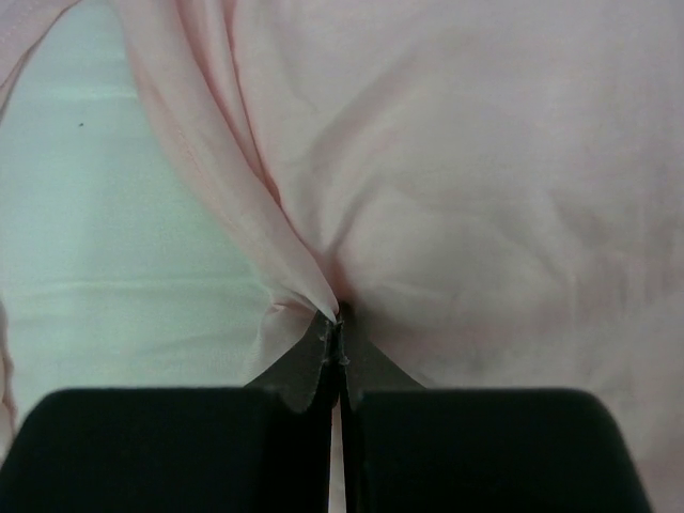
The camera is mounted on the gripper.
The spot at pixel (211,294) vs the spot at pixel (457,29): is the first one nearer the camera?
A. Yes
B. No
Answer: B
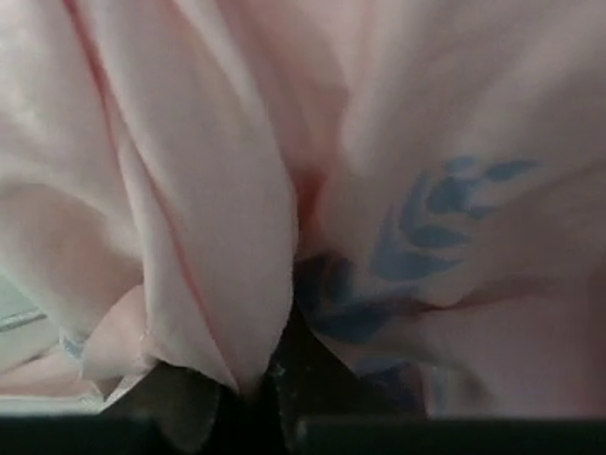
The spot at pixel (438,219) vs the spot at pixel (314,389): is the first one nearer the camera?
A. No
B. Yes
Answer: A
